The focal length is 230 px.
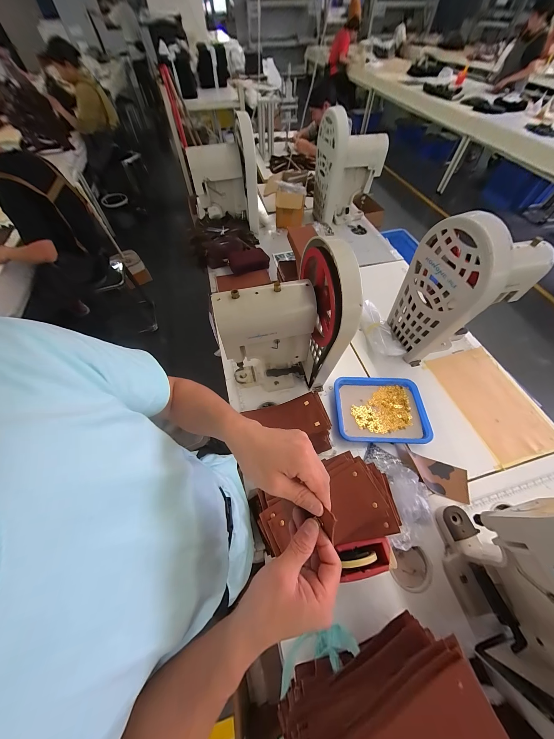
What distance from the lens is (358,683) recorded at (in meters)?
0.358

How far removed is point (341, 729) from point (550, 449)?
2.837 ft

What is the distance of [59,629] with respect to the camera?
155 millimetres

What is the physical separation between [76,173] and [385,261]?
2.361 metres

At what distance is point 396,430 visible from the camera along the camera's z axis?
0.729m

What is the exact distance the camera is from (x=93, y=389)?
24.3cm

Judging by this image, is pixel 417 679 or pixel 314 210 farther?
pixel 314 210

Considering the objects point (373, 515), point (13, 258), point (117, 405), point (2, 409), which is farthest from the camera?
point (13, 258)

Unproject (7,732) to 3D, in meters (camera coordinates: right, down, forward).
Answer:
(-0.146, 0.197, 0.126)

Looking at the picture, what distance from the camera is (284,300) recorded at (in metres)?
0.580

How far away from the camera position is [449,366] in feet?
2.831

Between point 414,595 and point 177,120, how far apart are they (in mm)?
2703

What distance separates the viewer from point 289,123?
5.484 ft

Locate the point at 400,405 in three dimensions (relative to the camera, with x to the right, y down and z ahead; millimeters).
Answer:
(410, 118, 774)

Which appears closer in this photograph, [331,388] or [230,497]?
[230,497]

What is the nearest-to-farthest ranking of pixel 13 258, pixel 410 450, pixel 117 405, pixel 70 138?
pixel 117 405 → pixel 410 450 → pixel 13 258 → pixel 70 138

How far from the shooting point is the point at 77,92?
5.475ft

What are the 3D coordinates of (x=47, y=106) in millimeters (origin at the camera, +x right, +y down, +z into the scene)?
(-1462, -1678, 1483)

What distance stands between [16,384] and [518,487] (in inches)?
41.79

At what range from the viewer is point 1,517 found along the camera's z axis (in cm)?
14.4

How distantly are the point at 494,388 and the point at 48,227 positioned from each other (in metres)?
2.016

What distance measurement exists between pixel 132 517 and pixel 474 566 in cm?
74.1

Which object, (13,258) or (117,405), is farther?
(13,258)
